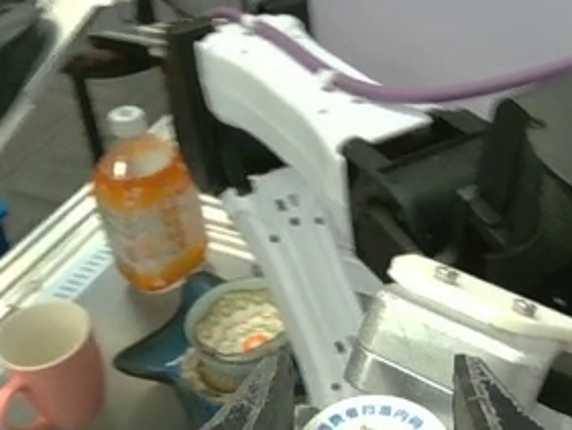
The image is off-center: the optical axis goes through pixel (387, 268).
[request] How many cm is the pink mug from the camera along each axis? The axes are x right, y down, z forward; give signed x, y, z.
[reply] (-30.7, 7.7, 72.1)
